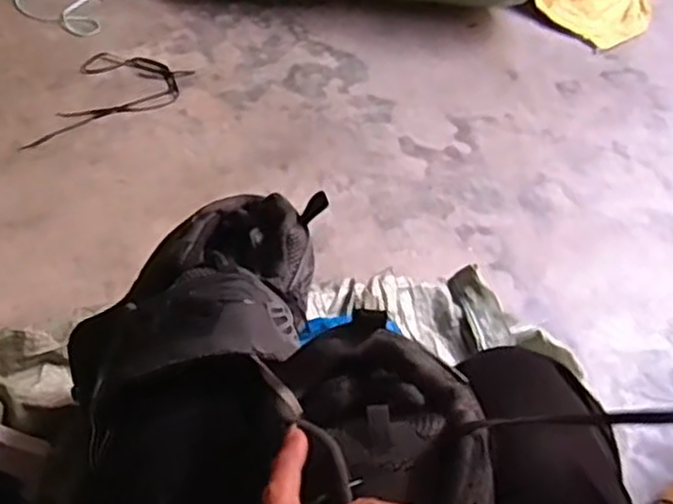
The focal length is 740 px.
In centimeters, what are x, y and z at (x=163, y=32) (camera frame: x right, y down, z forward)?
(-37.5, -47.1, 157.2)

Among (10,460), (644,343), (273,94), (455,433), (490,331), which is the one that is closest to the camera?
(455,433)

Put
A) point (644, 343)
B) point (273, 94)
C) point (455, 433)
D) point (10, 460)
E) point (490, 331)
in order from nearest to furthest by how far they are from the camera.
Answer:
point (455, 433), point (10, 460), point (490, 331), point (644, 343), point (273, 94)

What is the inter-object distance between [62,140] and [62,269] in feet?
1.04

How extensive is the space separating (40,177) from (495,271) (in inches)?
30.44

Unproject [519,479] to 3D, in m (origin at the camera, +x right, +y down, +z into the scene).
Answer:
(0.098, 0.126, 0.427)

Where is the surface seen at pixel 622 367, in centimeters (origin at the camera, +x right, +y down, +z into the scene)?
(39.6, 16.8, 113.9)

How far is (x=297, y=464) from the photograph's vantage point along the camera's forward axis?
357 millimetres

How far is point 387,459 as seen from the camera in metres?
0.38

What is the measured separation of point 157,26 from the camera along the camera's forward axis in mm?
1585

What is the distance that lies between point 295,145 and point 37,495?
0.80 meters

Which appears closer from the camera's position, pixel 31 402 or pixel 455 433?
pixel 455 433

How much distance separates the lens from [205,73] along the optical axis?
58.74 inches

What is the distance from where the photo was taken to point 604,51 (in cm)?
173.8

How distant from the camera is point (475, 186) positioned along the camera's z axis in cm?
136.9

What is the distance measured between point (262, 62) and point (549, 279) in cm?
71.7

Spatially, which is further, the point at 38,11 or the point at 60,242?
the point at 38,11

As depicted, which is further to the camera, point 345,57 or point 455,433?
point 345,57

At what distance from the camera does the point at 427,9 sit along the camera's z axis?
1.74m

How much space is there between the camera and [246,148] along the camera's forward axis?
1364 mm

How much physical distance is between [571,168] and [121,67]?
875 millimetres

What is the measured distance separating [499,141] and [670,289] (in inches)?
15.53

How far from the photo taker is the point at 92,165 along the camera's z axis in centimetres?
125.4
